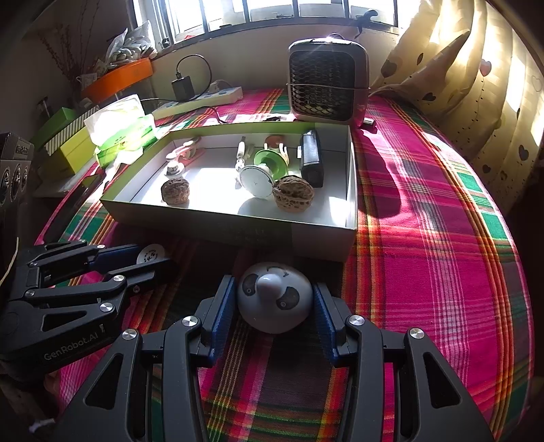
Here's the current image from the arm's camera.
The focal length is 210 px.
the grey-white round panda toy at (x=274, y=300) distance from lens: 104 millimeters
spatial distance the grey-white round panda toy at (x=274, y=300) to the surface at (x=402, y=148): 258 millimeters
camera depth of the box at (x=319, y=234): 119 millimeters
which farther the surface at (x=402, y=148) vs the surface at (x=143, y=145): The surface at (x=143, y=145)
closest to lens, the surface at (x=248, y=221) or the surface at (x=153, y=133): The surface at (x=248, y=221)
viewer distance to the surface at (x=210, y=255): 155 millimeters
